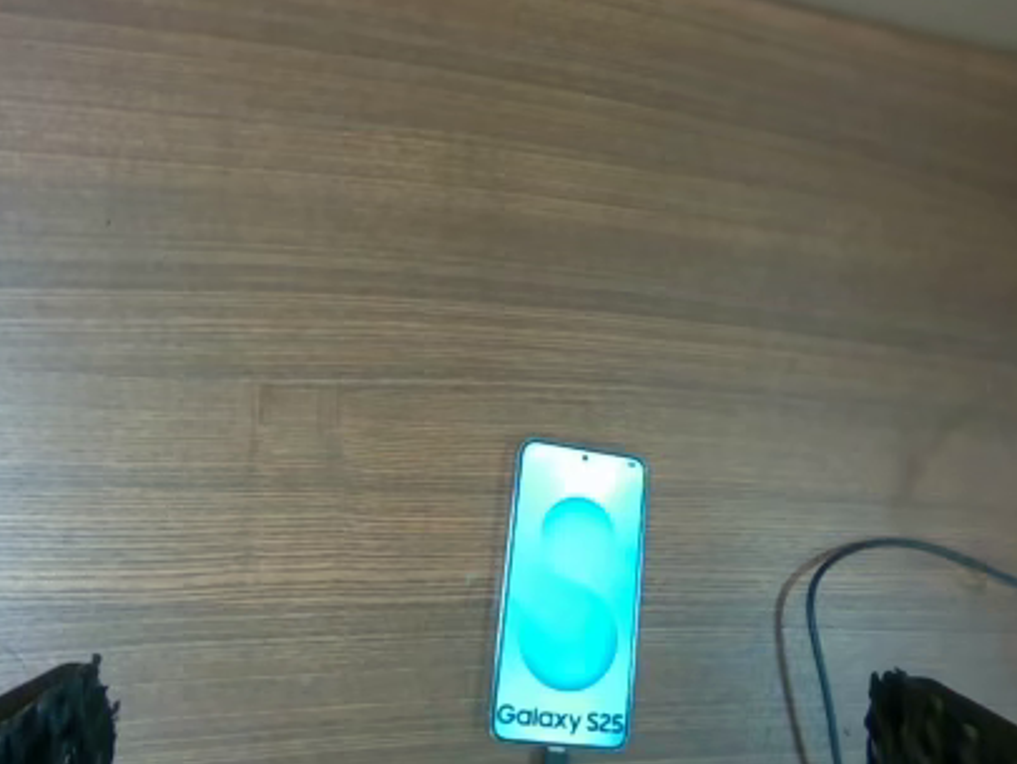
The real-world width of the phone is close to 7.0 cm.
